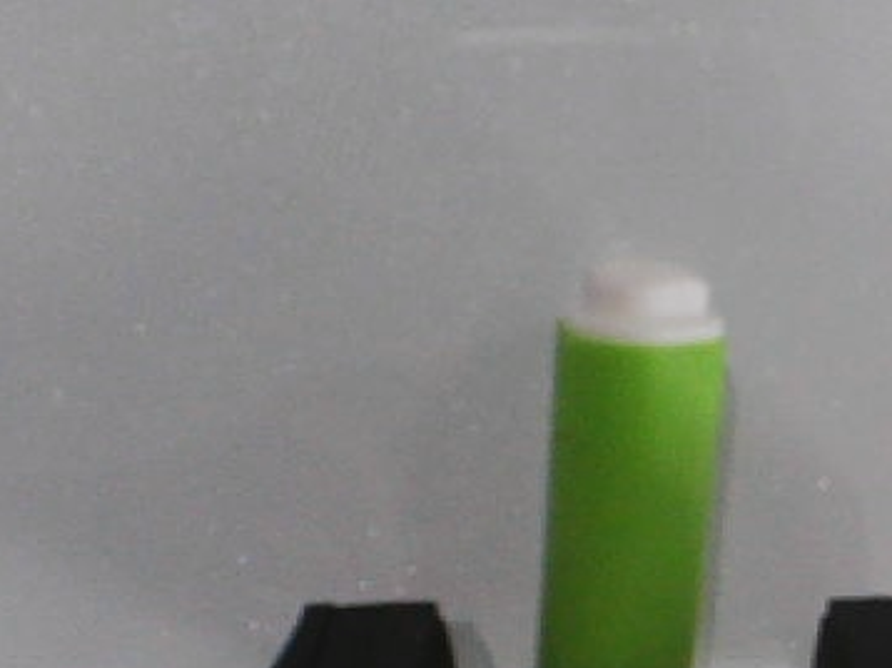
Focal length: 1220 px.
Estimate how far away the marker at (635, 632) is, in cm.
11.5
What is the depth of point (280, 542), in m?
0.122
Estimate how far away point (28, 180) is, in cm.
11.6
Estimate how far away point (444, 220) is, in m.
0.115
